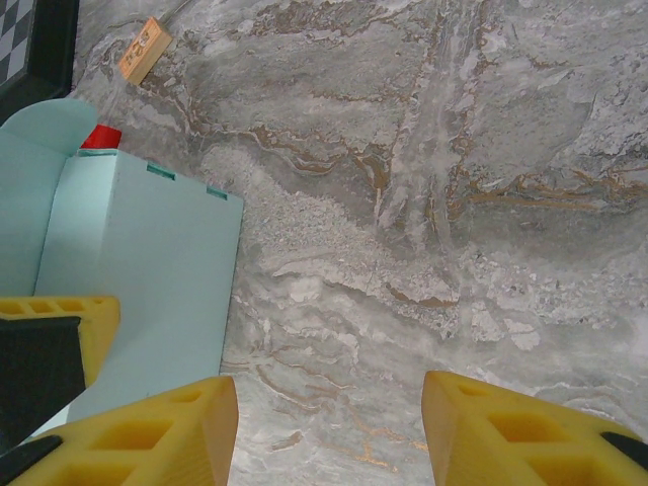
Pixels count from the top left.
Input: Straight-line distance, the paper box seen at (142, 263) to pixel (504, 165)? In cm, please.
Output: Around 20 centimetres, point to point.
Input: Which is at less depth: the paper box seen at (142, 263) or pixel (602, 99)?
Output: Pixel (602, 99), by the look of it.
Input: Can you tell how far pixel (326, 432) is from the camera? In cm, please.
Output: Depth: 23 centimetres.
